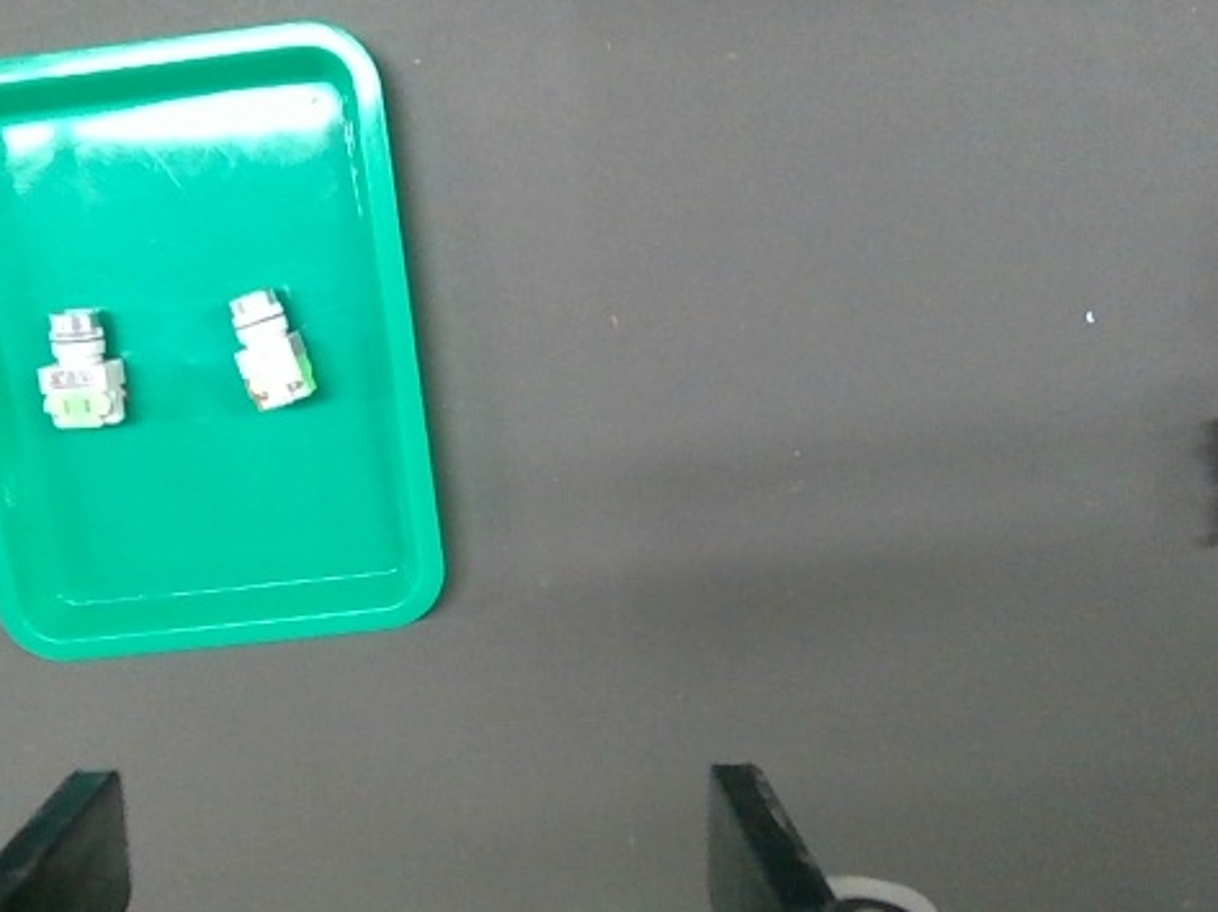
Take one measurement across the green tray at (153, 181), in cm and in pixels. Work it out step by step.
Physical span ≈ 33.2 cm
Edge pixels: (124, 46), (203, 644)
Span in the image = √((203 - 124)² + (644 - 46)²) = 603 px
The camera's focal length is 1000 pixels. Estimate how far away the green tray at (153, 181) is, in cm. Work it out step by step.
Depth = focal length · physical span / span in the image = 1000 · 33.2 / 603 = 55.1 cm
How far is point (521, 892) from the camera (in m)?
0.655
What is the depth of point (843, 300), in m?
0.560
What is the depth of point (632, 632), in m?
0.609
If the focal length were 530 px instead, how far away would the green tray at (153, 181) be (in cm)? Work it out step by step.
Depth = focal length · physical span / span in the image = 530 · 33.2 / 603 = 29.2 cm
